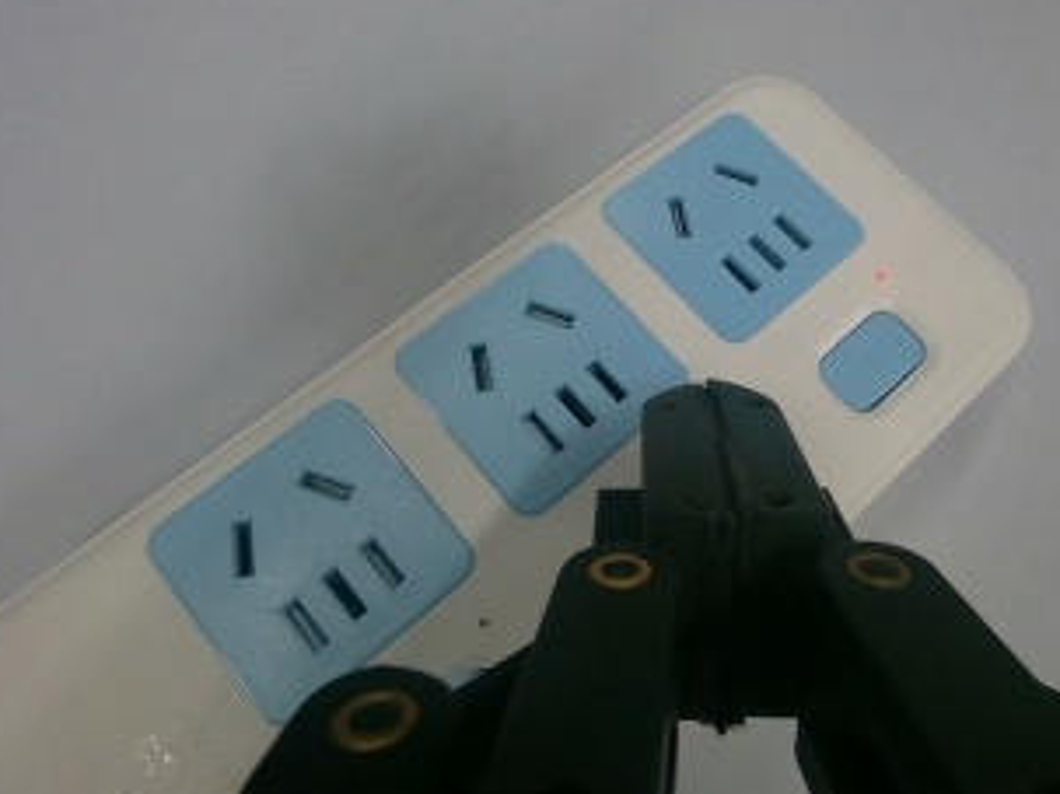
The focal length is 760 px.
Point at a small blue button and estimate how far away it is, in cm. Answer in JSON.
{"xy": [876, 355], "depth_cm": 12.4}
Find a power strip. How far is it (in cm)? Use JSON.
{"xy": [753, 264], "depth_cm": 12.7}
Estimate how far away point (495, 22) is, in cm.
17.8
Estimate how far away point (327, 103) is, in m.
0.17
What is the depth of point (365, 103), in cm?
16.8
